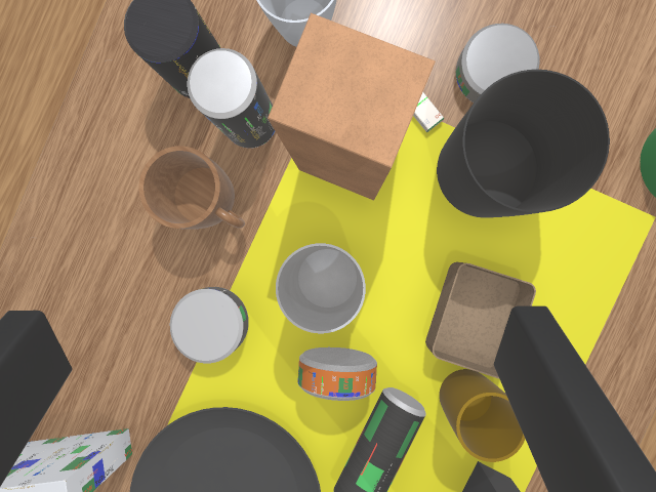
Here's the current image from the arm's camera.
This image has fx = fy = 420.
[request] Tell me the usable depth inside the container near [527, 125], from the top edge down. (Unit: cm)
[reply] 12.4
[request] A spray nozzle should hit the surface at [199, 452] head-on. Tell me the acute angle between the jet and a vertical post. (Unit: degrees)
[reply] 0
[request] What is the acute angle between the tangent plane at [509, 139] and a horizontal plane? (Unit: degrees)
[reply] 0
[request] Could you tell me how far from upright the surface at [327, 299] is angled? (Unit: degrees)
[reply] 90
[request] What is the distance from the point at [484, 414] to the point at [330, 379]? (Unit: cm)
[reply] 20.4
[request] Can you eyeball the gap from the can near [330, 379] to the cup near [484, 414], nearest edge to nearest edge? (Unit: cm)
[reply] 7.8
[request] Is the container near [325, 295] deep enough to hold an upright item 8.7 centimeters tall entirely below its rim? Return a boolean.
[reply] true
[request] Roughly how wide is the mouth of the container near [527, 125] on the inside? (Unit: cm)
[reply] 12.1
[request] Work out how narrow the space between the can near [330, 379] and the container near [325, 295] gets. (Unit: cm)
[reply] 4.2
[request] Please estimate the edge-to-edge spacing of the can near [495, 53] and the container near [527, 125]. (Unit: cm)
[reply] 1.4
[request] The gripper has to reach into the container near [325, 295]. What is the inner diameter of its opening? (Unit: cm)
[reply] 7.6
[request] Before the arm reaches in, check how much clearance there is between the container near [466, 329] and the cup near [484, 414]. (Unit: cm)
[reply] 0.5
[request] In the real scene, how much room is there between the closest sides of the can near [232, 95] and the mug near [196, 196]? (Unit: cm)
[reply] 3.1
